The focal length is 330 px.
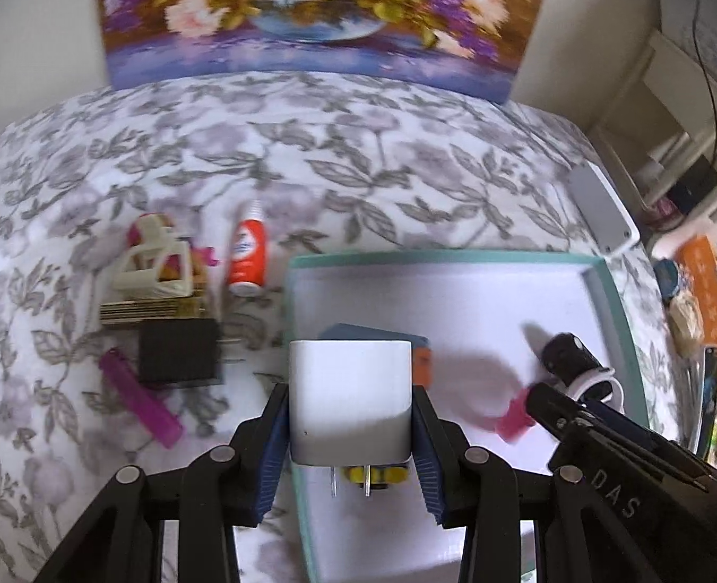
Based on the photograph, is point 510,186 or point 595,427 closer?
point 595,427

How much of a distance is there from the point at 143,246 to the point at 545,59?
60.5 cm

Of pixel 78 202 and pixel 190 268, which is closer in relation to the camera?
pixel 190 268

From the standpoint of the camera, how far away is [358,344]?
0.103 m

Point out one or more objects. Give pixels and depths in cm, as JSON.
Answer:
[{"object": "red glue bottle", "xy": [249, 250], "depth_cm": 21.0}, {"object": "purple stick", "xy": [141, 397], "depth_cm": 16.4}, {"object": "white plug adapter", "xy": [351, 400], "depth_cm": 9.8}, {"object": "black block", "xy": [178, 351], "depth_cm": 16.8}, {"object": "green-rimmed tray", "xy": [611, 294], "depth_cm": 24.5}]

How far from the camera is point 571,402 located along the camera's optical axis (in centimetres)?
12.3

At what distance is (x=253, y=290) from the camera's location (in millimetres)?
209

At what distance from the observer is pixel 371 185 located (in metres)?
0.277

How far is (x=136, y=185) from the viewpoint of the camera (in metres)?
0.243

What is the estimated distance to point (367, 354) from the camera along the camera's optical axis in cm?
10.2

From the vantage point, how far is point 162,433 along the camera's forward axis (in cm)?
16.0

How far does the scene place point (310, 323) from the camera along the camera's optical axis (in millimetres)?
213

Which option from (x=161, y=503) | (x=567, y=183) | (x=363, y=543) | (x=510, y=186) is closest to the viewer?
(x=161, y=503)

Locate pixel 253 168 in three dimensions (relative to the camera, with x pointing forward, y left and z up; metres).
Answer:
(0.267, 0.092, 0.111)

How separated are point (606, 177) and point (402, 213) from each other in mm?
393

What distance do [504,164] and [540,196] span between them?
5.3 cm

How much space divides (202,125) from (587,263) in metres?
0.414

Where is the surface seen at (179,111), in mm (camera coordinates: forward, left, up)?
(297, 205, 213)
